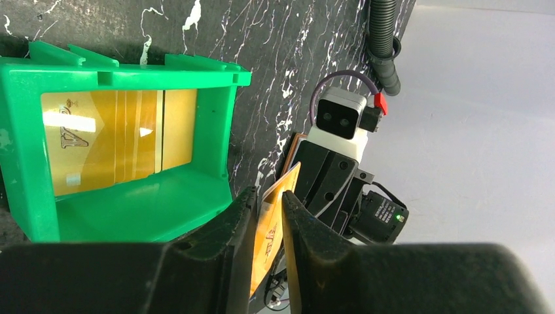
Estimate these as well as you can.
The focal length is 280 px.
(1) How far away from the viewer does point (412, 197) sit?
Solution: Maybe 0.827 m.
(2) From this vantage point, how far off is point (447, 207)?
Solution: I'd estimate 0.783 m.
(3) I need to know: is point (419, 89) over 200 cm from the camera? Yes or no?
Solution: no
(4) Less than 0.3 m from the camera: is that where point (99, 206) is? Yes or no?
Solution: yes
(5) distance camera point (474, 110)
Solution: The depth is 0.752 m.
